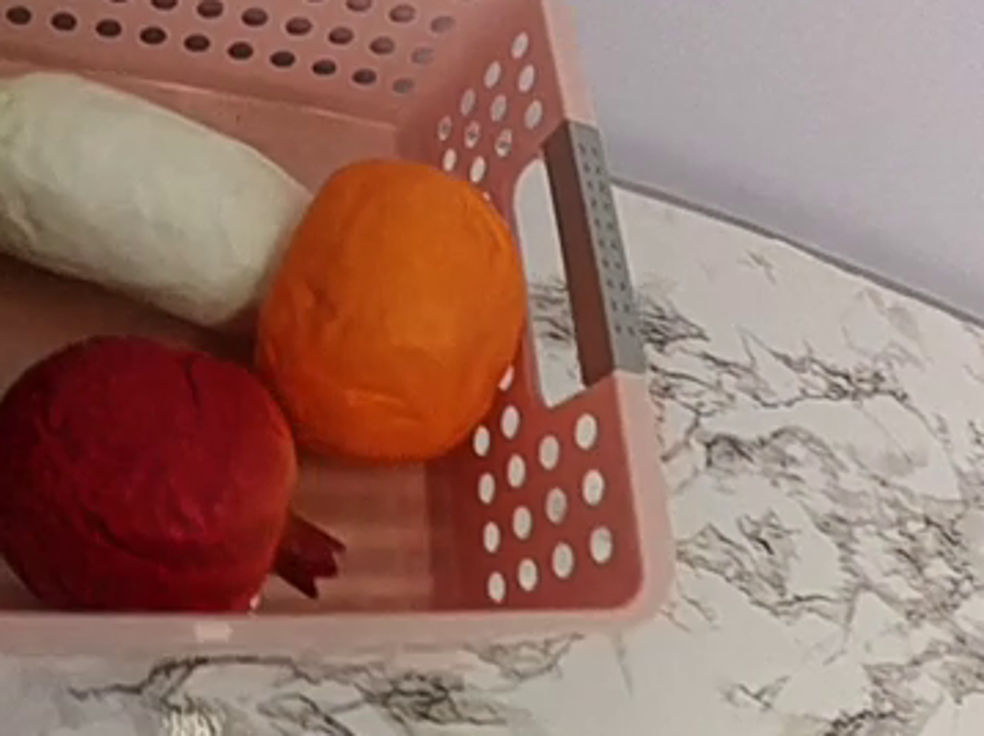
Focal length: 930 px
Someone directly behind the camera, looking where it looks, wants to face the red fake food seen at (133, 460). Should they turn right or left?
left
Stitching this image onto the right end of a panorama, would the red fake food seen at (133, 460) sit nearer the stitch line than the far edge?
yes
